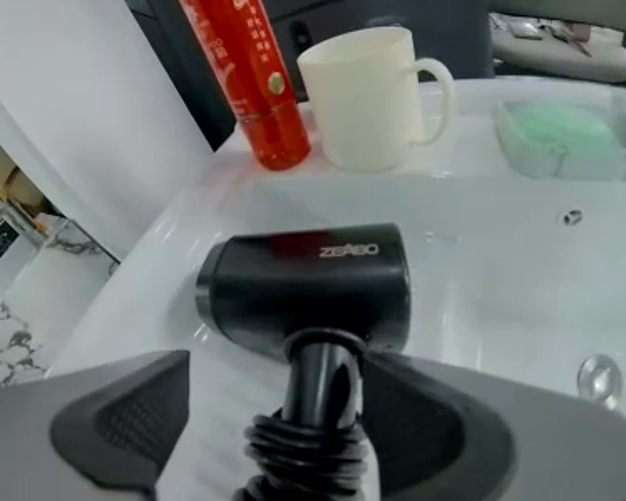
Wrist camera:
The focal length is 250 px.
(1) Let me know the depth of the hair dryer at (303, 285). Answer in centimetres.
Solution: approx. 12.9 centimeters
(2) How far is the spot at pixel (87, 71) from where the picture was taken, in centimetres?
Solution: approx. 19.7 centimeters
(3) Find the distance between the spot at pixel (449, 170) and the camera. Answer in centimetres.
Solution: approx. 17.5 centimeters
